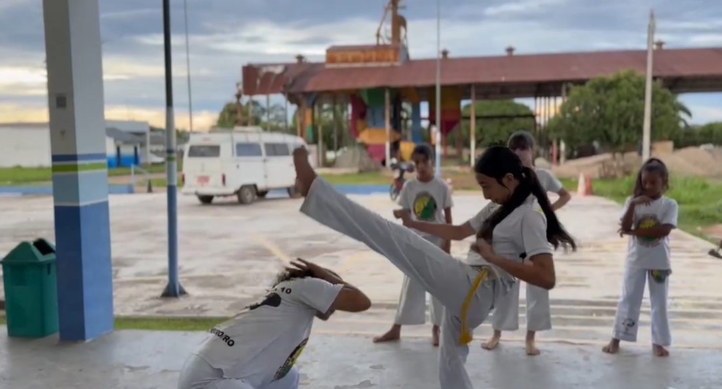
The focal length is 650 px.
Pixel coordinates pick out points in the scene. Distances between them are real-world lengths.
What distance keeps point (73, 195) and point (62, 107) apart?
629 millimetres

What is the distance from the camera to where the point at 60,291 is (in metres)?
4.80

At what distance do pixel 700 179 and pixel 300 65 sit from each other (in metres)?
16.6

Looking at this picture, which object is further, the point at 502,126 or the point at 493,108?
the point at 493,108

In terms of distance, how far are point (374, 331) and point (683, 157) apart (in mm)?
21514

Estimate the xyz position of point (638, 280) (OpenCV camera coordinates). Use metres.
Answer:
(1.87, 0.58, 4.36)

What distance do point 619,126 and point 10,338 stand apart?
838 inches

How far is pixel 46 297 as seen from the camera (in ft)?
16.3

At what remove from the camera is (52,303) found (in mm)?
5013

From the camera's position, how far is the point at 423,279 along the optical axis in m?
2.76

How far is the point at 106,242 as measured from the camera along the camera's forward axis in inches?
197

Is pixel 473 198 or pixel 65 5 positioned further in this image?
pixel 473 198

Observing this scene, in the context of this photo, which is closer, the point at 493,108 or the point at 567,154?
the point at 567,154

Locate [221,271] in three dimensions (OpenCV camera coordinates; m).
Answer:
(-1.74, 0.95, 8.15)

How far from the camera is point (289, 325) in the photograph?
2.36m

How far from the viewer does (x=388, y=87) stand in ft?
84.2

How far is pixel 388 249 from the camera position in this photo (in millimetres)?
2714

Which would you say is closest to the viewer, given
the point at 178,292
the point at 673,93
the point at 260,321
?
the point at 260,321

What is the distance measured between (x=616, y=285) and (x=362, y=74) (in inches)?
802

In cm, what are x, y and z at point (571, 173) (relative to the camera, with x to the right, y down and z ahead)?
(775, -76, 2398)

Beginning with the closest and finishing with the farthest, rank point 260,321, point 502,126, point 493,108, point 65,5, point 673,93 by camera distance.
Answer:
point 260,321 → point 65,5 → point 673,93 → point 502,126 → point 493,108

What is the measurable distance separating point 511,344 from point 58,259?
3.34 metres

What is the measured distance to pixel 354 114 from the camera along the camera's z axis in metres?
28.5
